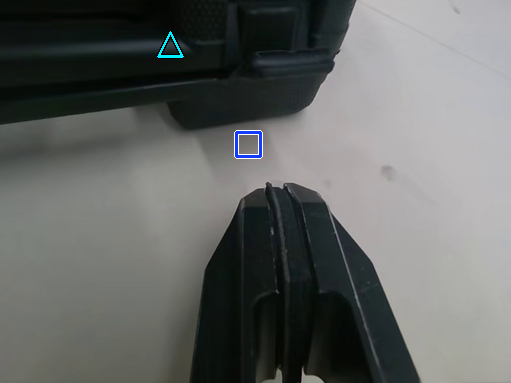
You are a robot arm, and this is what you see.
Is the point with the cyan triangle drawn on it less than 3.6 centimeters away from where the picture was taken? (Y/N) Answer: N
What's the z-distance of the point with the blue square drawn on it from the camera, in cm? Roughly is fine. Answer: About 14 centimeters
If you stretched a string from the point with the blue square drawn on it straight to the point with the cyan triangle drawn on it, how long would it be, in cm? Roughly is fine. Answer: About 6 centimeters
